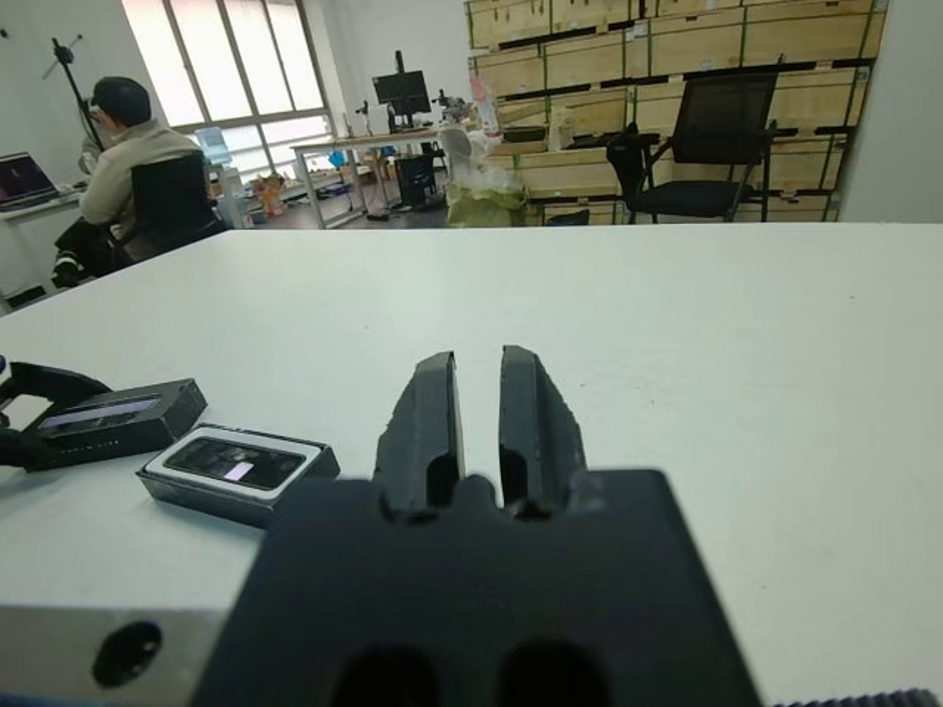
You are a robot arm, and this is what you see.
width across the monitor (metres) = 0.40
more distant: the laptop or the person = laptop
the monitor camera range (metres) = 3.56
distant one of the white table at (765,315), the black office chair = black office chair
